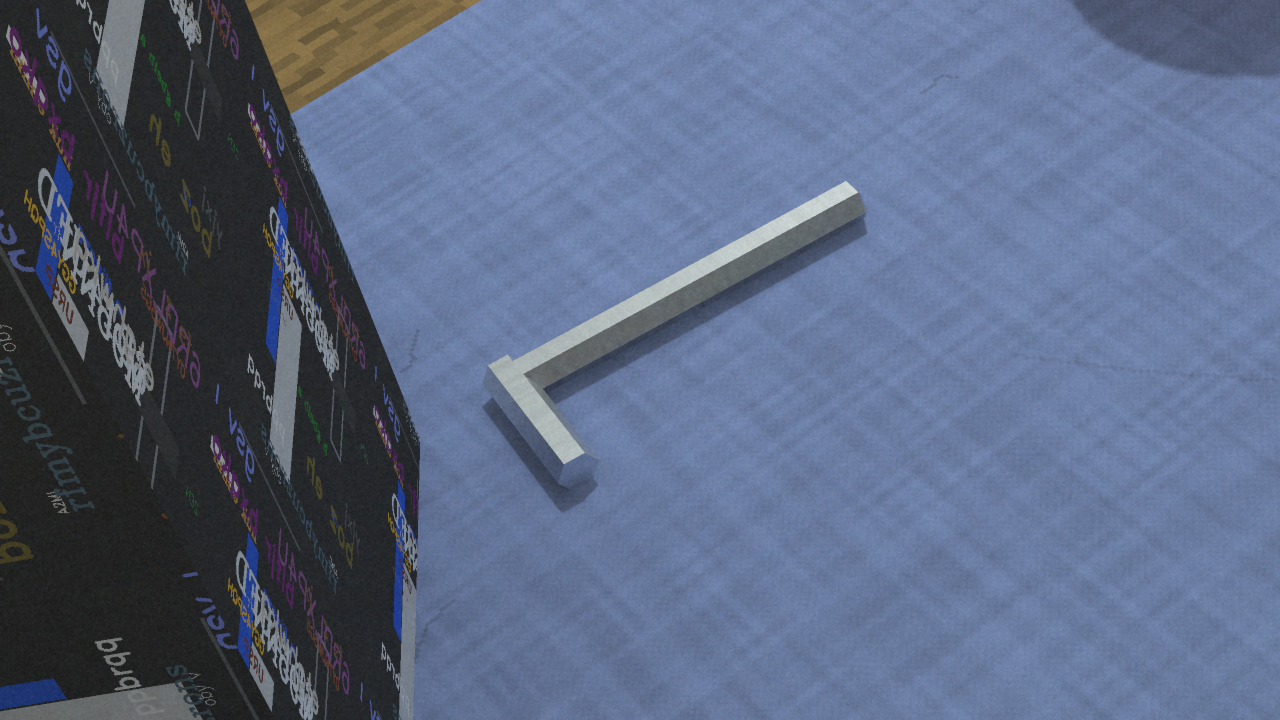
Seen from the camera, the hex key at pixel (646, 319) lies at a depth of 359mm.
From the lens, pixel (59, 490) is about 227mm away.
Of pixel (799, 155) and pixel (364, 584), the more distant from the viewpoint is pixel (799, 155).
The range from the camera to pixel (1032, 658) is 307mm.
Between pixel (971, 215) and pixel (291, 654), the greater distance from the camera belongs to pixel (971, 215).
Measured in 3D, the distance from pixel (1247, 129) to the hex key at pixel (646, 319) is 101mm.
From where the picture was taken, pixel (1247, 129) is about 369mm away.
